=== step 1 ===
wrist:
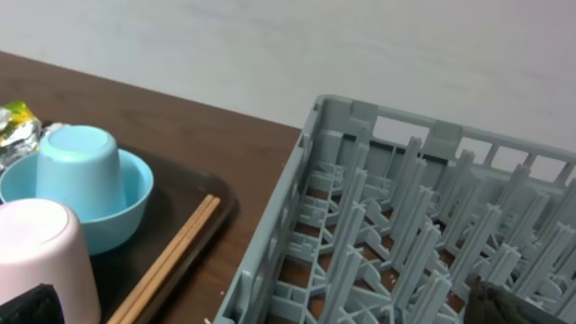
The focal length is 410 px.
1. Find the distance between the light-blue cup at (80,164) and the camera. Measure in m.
0.283 m
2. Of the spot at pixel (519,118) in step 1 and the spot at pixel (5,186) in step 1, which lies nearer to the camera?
the spot at pixel (5,186) in step 1
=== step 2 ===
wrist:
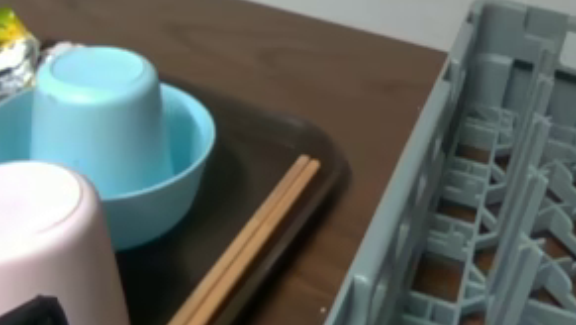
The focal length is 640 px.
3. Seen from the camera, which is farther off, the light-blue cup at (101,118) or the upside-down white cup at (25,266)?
the light-blue cup
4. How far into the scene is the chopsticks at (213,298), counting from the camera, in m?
0.318 m
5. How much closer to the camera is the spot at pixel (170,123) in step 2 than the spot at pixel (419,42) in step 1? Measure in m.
0.165 m
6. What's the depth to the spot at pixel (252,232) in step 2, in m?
0.360 m
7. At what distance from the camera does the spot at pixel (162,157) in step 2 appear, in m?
0.351 m
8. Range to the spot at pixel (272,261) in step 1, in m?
0.272 m
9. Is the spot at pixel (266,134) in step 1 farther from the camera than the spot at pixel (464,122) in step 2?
yes
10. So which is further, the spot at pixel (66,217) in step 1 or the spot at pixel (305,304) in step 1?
the spot at pixel (305,304) in step 1
